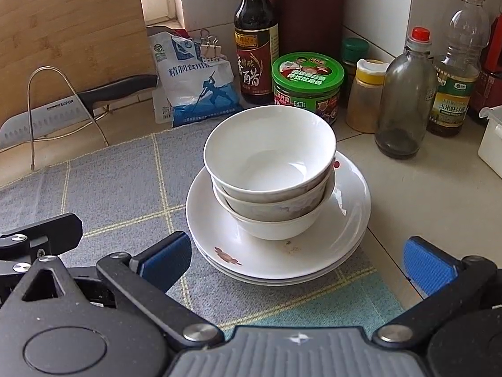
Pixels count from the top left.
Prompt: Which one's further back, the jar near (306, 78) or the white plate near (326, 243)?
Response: jar

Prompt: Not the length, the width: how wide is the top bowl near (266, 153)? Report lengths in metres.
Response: 0.109

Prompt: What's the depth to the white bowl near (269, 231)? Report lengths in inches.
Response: 10.8

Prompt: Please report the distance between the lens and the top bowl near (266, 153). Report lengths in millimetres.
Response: 315

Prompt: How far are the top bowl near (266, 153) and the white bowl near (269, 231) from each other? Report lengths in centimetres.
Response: 7.8

